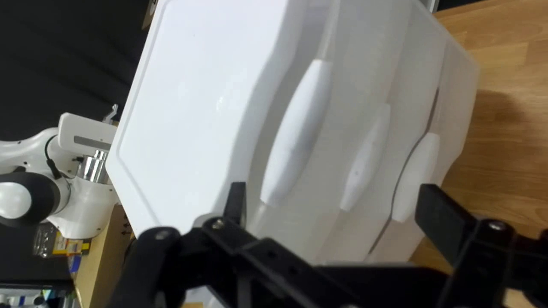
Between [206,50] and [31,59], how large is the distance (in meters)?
1.812

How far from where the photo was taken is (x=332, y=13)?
17.2cm

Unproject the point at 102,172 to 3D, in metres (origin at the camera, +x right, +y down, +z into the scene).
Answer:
(-0.372, 0.040, 0.688)

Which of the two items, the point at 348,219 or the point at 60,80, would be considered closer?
the point at 348,219

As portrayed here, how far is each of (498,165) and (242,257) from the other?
1.204 feet

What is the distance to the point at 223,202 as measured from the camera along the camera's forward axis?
19.1 cm

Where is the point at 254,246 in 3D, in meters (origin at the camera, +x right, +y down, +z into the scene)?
(-0.006, 0.028, 0.096)

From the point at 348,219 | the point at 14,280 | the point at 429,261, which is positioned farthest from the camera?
the point at 14,280

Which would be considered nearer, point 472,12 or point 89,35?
point 472,12

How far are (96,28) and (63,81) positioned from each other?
353mm

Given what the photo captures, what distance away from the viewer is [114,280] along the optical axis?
54.20 inches

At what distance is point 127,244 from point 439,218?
1.517 m

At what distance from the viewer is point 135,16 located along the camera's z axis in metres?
1.912

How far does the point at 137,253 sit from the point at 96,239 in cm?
158.4

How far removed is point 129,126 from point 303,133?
31.5cm

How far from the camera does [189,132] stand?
256 millimetres

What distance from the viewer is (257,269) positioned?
8.7cm

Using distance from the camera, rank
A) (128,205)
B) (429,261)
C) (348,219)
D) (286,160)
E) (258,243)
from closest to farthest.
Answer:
(258,243), (286,160), (348,219), (128,205), (429,261)

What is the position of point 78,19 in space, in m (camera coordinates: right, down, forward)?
(-1.060, -0.732, 1.723)

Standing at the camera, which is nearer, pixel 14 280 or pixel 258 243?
pixel 258 243

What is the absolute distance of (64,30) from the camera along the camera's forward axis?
5.526 ft

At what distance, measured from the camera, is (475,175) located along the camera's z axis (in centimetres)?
36.6

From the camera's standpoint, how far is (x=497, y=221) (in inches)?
4.64
